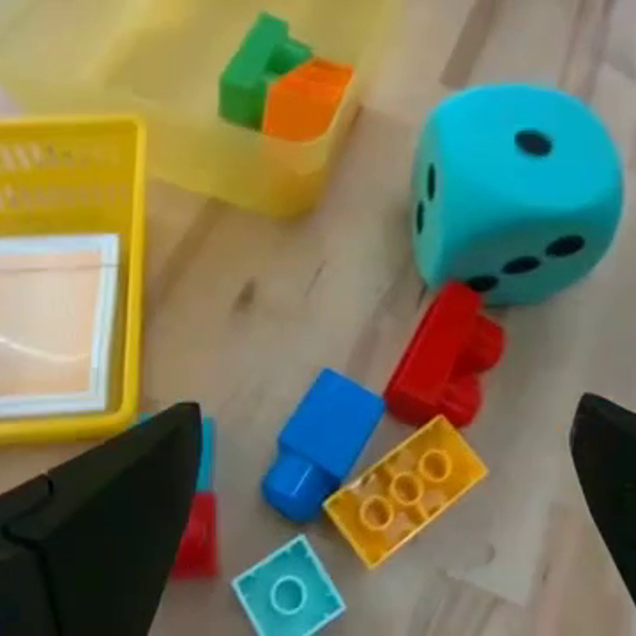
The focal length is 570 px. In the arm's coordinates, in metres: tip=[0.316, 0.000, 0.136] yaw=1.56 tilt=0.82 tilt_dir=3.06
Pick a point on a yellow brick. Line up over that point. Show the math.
Yellow brick: at (408, 490)
Where the gripper would land: (335, 523)
Offset right in the picture ≈ 0.031 m
Offset up in the picture ≈ 0.014 m
Picture right, in the arm's axes = (cos(yaw), sin(yaw)) = (cos(1.56), sin(1.56)) = (0.011, 1.000)
Picture up, in the arm's axes = (-sin(yaw), cos(yaw)) = (-1.000, 0.011)
Move = offset right * picture right + offset up * picture up = 0.031 * (0.011, 1.000) + 0.014 * (-1.000, 0.011) = (-0.014, 0.031) m
New position = tip + move = (0.316, 0.000) + (-0.014, 0.031) = (0.302, 0.031) m
Length of the move = sqrt((-0.014)^2 + 0.031^2) = 0.034 m
Lined up to begin with (within 0.02 m)? 0.034 >= 0.02, so no
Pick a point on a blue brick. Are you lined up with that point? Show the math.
Blue brick: at (322, 435)
Where the gripper would land: (335, 523)
Offset right in the picture ≈ -0.006 m
Offset up in the picture ≈ 0.033 m
Picture right, in the arm's axes = (cos(yaw), sin(yaw)) = (cos(1.56), sin(1.56)) = (0.011, 1.000)
Picture up, in the arm's axes = (-sin(yaw), cos(yaw)) = (-1.000, 0.011)
Move = offset right * picture right + offset up * picture up = -0.006 * (0.011, 1.000) + 0.033 * (-1.000, 0.011) = (-0.033, -0.006) m
New position = tip + move = (0.316, 0.000) + (-0.033, -0.006) = (0.283, -0.006) m
Length of the move = sqrt((-0.033)^2 + (-0.006)^2) = 0.034 m
Lined up (within 0.02 m)? 0.034 >= 0.02, so no
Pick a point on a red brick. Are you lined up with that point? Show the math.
Red brick: at (447, 354)
Where the gripper would land: (335, 523)
Offset right in the picture ≈ 0.048 m
Offset up in the picture ≈ 0.072 m
Picture right, in the arm's axes = (cos(yaw), sin(yaw)) = (cos(1.56), sin(1.56)) = (0.011, 1.000)
Picture up, in the arm's axes = (-sin(yaw), cos(yaw)) = (-1.000, 0.011)
Move = offset right * picture right + offset up * picture up = 0.048 * (0.011, 1.000) + 0.072 * (-1.000, 0.011) = (-0.071, 0.049) m
New position = tip + move = (0.316, 0.000) + (-0.071, 0.049) = (0.245, 0.049) m
Length of the move = sqrt((-0.071)^2 + 0.049^2) = 0.086 m
Lined up (within 0.02 m)? 0.086 >= 0.02, so no
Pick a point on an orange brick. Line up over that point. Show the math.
Orange brick: at (306, 105)
Where the gripper would land: (335, 523)
Offset right in the picture ≈ -0.018 m
Offset up in the picture ≈ 0.188 m
Picture right, in the arm's axes = (cos(yaw), sin(yaw)) = (cos(1.56), sin(1.56)) = (0.011, 1.000)
Picture up, in the arm's axes = (-sin(yaw), cos(yaw)) = (-1.000, 0.011)
Move = offset right * picture right + offset up * picture up = -0.018 * (0.011, 1.000) + 0.188 * (-1.000, 0.011) = (-0.188, -0.016) m
New position = tip + move = (0.316, 0.000) + (-0.188, -0.016) = (0.128, -0.016) m
Length of the move = sqrt((-0.188)^2 + (-0.016)^2) = 0.189 m
Lined up to begin with (within 0.02 m)? 0.189 >= 0.02, so no
